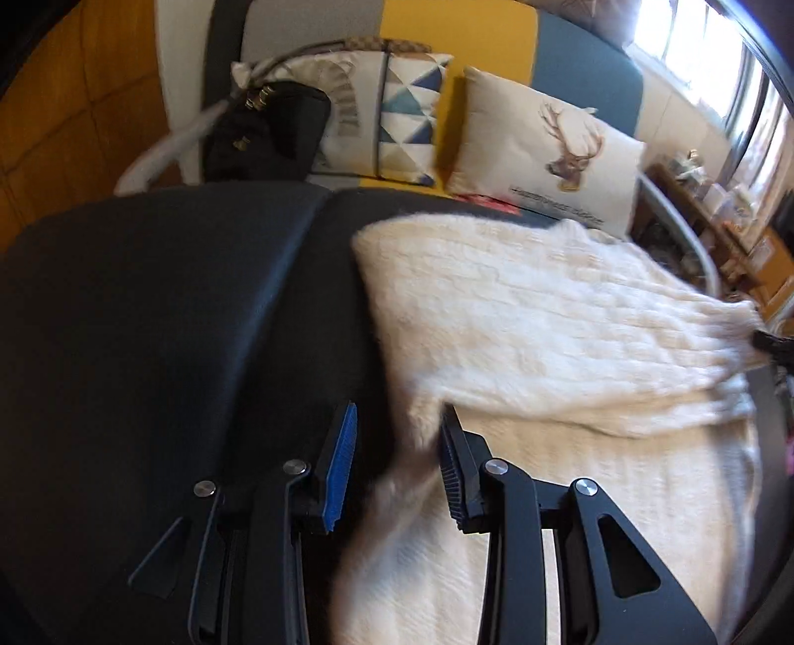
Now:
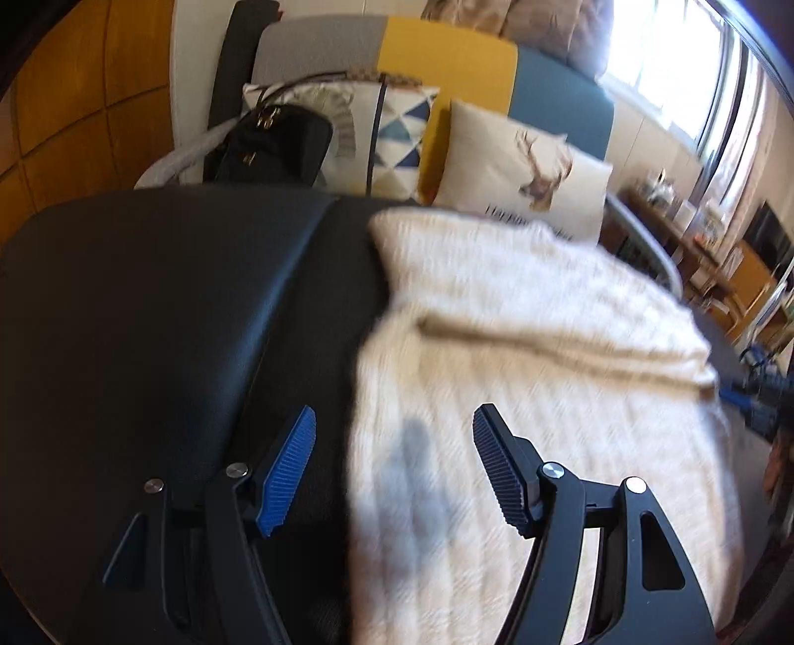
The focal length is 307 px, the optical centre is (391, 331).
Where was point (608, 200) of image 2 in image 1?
[639, 180]
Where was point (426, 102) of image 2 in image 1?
[437, 70]
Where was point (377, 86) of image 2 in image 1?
[381, 54]
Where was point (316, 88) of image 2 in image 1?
[311, 60]
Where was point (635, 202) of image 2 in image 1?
[664, 181]
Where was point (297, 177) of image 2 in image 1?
[293, 160]
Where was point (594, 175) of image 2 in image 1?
[625, 153]
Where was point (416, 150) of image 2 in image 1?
[428, 123]
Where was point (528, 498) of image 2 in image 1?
on the gripper
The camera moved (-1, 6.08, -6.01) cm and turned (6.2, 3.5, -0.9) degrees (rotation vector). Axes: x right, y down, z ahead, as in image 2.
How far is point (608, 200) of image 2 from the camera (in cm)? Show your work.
Match in image 1: (639, 180)
Lens distortion: too large to triangulate
Depth ~ 71.6 cm
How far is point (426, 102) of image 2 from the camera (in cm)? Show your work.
Match in image 1: (437, 70)
Lens distortion: too large to triangulate
Depth ~ 57.5 cm
